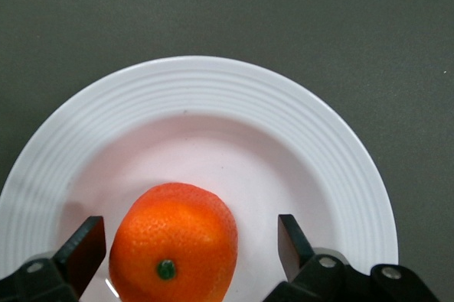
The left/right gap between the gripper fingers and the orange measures 0.6 cm left.
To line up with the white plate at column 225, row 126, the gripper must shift right.
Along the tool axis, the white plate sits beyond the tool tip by 1.3 cm.
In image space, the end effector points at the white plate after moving up.
